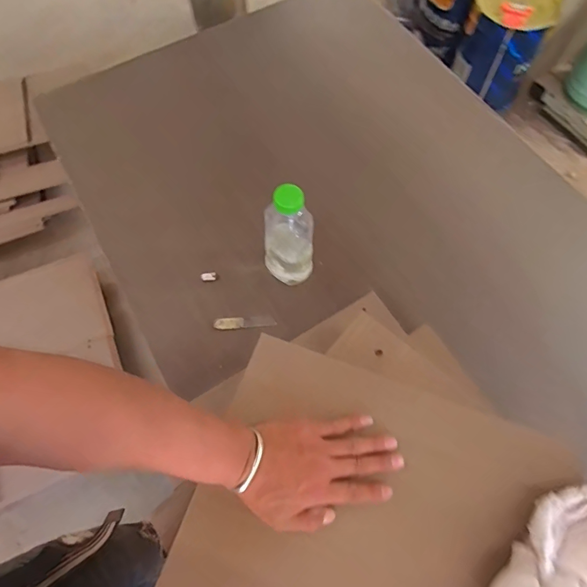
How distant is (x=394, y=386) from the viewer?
51.9 cm

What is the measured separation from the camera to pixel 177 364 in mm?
690

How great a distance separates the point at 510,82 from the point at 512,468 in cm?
140.9

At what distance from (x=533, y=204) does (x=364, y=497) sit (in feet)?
2.407

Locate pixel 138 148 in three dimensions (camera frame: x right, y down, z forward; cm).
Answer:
(-30.8, -28.8, 82.1)

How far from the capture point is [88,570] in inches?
22.03

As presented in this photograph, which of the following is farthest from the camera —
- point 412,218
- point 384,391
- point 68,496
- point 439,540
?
point 68,496

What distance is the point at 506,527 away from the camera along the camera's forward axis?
0.429 metres

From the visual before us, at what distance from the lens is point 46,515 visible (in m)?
1.106

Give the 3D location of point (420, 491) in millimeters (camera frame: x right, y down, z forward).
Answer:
(141, 220, 460)

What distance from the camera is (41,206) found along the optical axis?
135.8cm

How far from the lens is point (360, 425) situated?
0.472 metres

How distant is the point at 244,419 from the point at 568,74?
1.858 meters

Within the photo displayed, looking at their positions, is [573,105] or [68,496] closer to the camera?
[68,496]

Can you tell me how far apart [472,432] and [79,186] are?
83.0 cm

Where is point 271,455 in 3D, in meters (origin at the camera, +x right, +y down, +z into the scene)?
(-0.023, 0.168, 0.428)

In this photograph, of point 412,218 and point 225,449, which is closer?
point 225,449

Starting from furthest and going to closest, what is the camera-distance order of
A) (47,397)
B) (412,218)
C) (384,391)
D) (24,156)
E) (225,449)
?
(24,156), (412,218), (384,391), (225,449), (47,397)

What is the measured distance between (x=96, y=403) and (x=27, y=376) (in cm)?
5.0

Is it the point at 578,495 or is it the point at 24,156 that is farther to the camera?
the point at 24,156

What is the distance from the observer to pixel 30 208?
1.334m

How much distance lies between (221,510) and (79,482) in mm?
894

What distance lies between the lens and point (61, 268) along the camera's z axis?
1.332 meters
